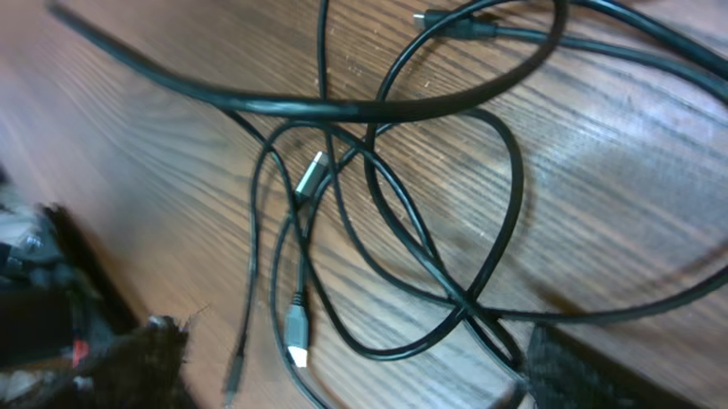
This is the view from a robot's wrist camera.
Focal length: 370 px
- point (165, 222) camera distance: 32.0 cm
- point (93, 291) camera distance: 35.1 cm
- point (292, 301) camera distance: 23.5 cm
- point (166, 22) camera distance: 30.7 cm
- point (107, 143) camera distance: 37.1 cm
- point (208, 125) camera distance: 28.3 cm
